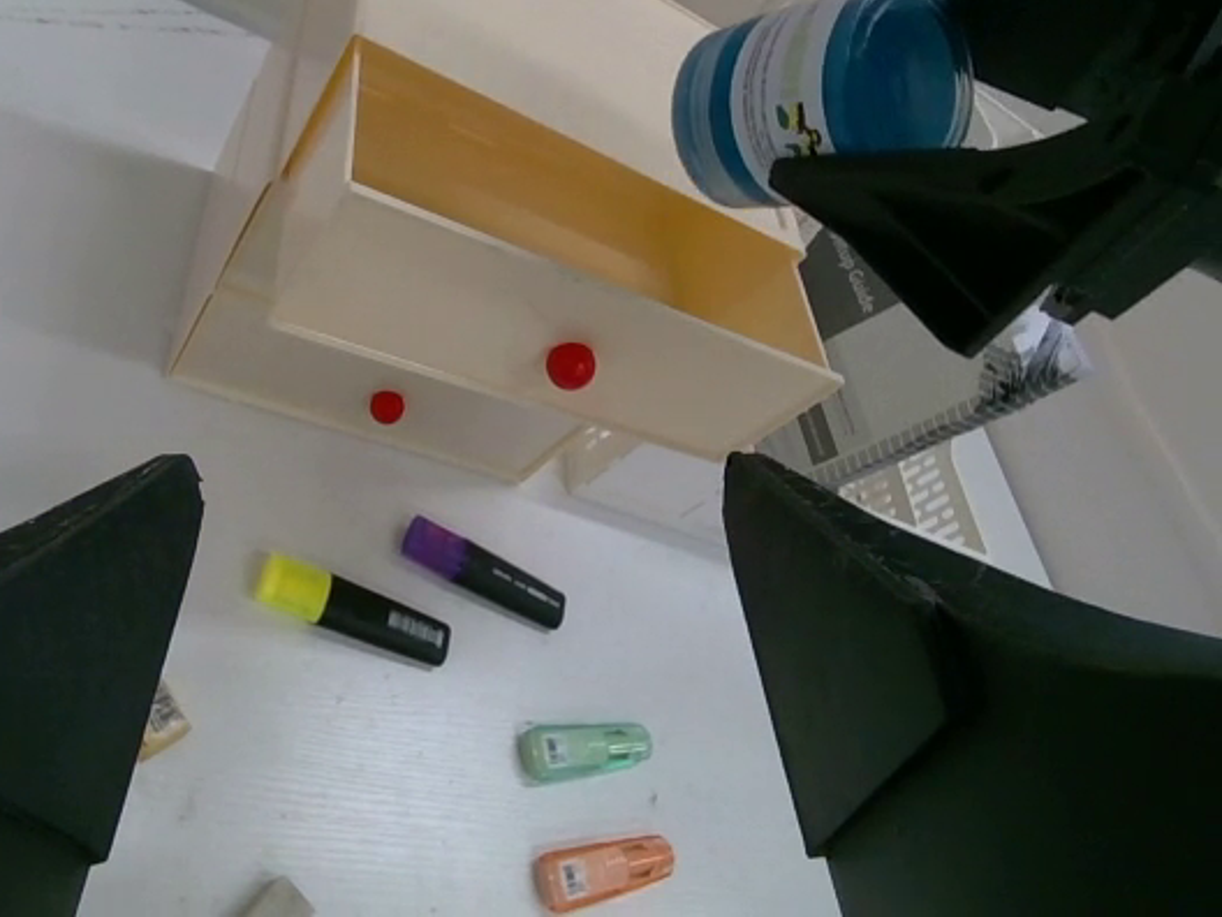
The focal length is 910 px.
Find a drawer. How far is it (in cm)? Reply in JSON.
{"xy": [461, 239], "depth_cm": 29.5}
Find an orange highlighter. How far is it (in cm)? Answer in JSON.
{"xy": [584, 876], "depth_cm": 44.2}
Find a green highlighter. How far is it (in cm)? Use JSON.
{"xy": [558, 753], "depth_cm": 47.2}
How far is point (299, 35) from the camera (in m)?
0.41
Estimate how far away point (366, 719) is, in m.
0.44
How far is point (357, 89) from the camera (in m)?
0.31
